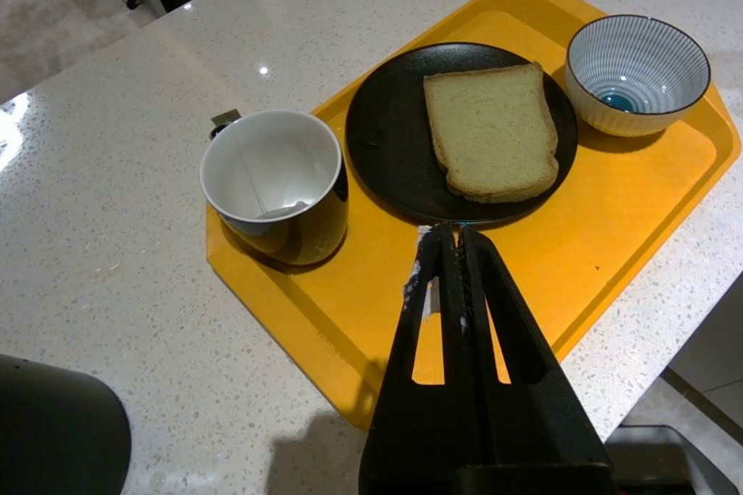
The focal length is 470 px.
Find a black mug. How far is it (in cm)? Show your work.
Location: (274, 179)
Edge pixels: (269, 110), (278, 263)
Size in pixels = sqrt((278 - 269)^2 + (263 - 110)^2) = 153 px
Real size: about 10.6 cm
Distance = focal length * real size / size in pixels = 470 * 10.6 / 153 = 32.6 cm
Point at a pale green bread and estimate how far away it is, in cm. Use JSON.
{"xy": [492, 132], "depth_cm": 40.3}
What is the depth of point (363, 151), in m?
0.404
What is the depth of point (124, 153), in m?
0.429
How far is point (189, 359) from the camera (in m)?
0.345
